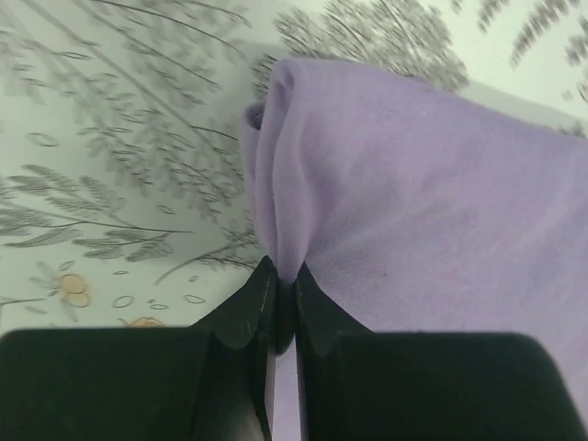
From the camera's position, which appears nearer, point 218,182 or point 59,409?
point 59,409

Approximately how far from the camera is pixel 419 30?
12.0 centimetres

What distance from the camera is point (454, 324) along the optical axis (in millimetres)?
178

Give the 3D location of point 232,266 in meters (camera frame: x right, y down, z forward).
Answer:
(-0.023, 0.018, 0.155)

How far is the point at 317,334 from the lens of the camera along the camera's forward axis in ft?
0.24

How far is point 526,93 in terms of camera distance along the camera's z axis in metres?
0.13

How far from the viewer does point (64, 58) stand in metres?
0.11

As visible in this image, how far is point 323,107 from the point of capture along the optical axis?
0.405 feet

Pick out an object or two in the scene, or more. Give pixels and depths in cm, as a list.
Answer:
- lavender cloth (433,202): 14.4 cm

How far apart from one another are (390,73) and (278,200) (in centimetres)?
5.9

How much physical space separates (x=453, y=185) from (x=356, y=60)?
0.06 meters

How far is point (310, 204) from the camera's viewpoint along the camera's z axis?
131 mm

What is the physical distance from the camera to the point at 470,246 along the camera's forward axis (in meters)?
0.16

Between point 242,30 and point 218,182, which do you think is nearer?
point 242,30

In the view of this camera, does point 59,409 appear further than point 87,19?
No

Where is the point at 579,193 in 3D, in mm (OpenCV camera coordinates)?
(123, -13, 149)

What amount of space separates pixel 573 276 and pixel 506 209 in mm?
60

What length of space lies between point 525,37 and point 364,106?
0.06m
